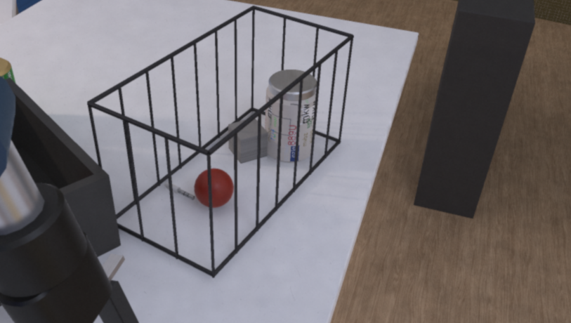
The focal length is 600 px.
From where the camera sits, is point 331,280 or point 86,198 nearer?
point 86,198

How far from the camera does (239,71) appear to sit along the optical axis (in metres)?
1.195

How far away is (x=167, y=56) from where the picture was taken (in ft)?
2.668

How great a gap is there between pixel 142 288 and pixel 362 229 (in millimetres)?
1114

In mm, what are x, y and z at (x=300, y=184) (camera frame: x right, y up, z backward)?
(24, -35, -916)

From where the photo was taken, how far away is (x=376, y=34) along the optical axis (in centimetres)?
136.4

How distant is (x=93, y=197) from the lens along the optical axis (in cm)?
73.2

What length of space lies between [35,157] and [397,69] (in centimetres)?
71.1

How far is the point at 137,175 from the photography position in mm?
923

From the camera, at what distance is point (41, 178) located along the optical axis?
2.957ft

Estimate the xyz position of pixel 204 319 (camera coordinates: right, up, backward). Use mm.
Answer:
(-97, -188, -714)

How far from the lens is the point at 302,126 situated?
0.921 metres

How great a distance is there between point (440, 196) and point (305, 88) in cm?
105.2

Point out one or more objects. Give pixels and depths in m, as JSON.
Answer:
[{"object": "plug", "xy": [180, 191], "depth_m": 0.886}, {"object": "cube", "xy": [248, 141], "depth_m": 0.939}, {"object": "ball", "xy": [218, 187], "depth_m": 0.836}, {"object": "jar", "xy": [290, 115], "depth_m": 0.904}]

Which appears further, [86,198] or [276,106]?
[276,106]

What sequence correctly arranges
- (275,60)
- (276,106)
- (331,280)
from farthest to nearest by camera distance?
(275,60) > (276,106) > (331,280)

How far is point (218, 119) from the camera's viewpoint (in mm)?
988

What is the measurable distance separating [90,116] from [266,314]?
12.58 inches
